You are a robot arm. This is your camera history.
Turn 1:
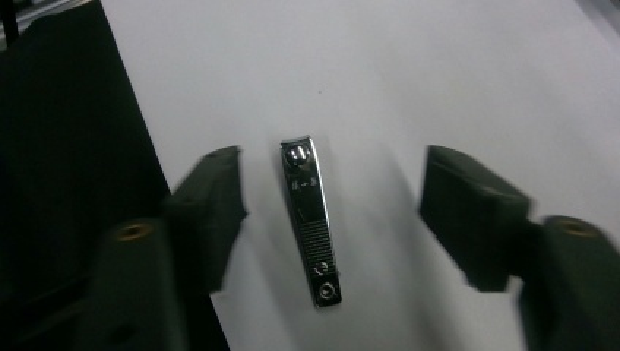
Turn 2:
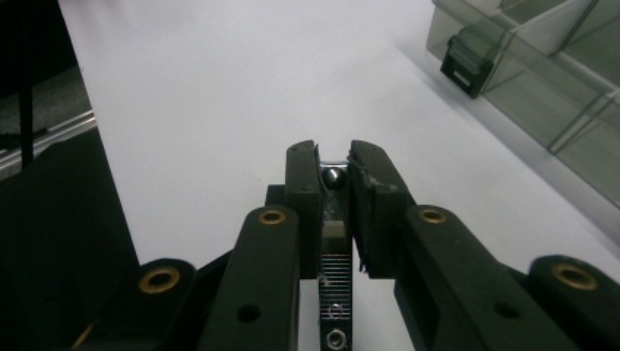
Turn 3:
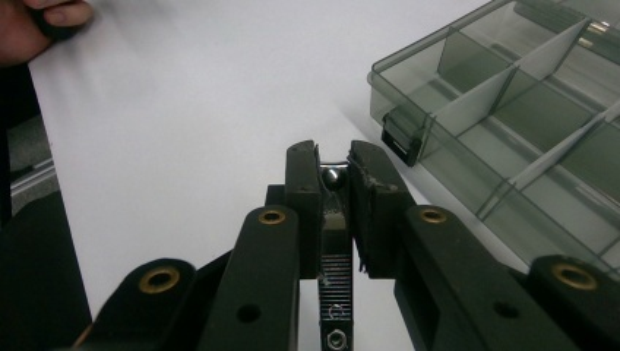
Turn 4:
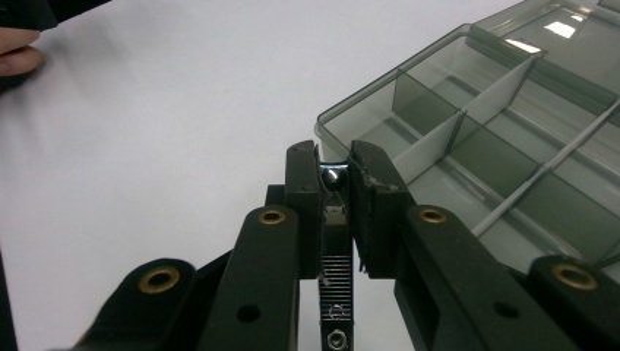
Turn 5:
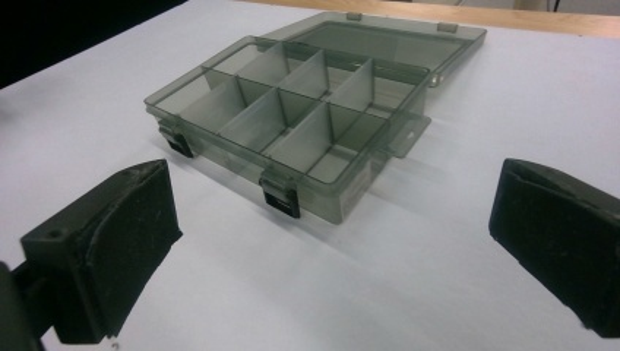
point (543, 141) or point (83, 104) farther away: point (83, 104)
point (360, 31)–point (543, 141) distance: 23.1cm
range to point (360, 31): 36.8cm
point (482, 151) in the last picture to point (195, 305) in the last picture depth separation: 4.5cm
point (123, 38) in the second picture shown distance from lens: 23.6cm
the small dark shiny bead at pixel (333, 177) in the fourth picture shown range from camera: 10.1cm
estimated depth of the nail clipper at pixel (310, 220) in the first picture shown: 11.3cm
